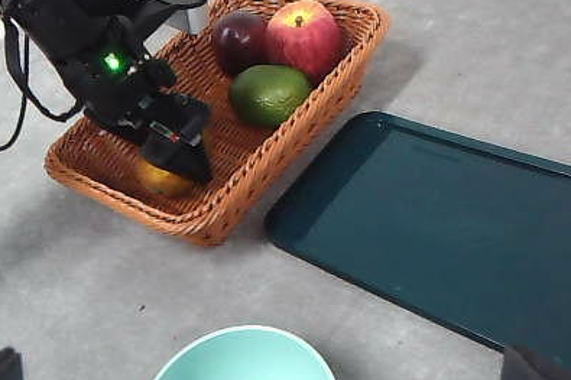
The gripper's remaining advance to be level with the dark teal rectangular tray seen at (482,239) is 12.7in.
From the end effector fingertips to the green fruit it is 17.5in.
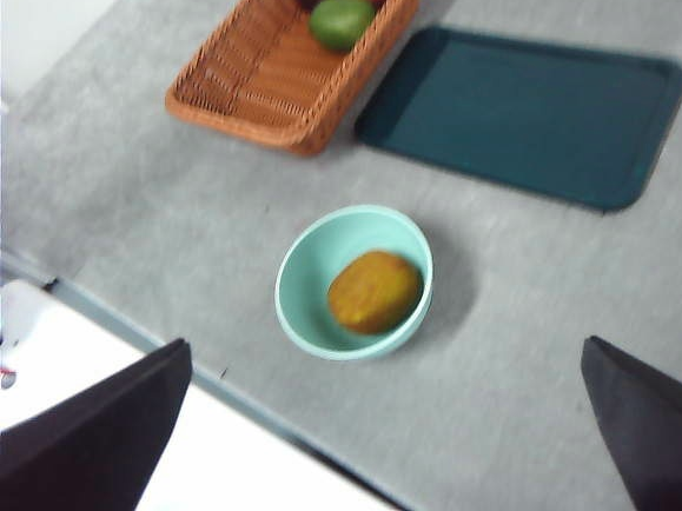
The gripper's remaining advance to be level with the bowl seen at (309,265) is 11.6in.
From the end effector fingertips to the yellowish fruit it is 10.7in.
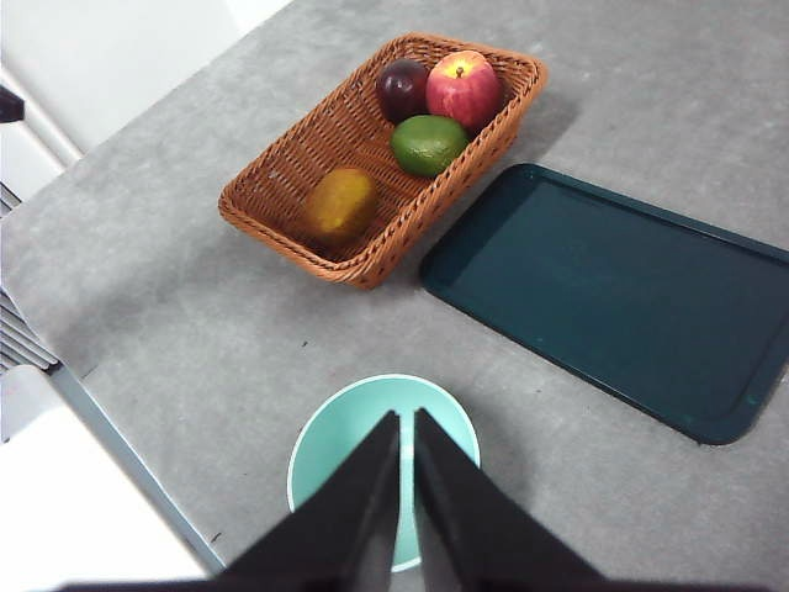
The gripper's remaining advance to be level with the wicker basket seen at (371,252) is 12.1in.
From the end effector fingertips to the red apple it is 17.0in.
